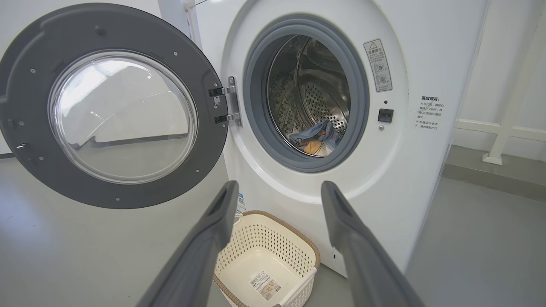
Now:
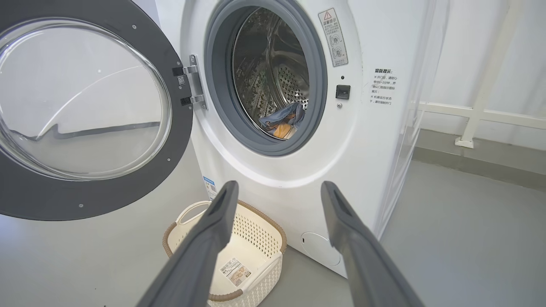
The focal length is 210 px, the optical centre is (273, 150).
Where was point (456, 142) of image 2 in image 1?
[484, 159]
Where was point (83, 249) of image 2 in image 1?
[116, 257]
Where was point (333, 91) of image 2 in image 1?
[375, 114]
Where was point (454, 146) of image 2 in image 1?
[483, 163]
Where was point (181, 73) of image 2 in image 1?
[218, 93]
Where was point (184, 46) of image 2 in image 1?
[225, 69]
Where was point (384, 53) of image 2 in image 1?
[432, 83]
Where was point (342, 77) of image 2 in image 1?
[385, 102]
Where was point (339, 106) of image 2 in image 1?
[381, 128]
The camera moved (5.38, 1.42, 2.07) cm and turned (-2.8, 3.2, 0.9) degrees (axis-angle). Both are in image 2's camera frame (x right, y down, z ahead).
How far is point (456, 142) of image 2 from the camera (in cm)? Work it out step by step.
In image 1: (484, 159)
Lens distortion: too large to triangulate
Depth by eye ≈ 86.0 cm
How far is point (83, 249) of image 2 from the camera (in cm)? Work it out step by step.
In image 1: (116, 257)
Lens distortion: too large to triangulate
Depth by eye ≈ 64.7 cm
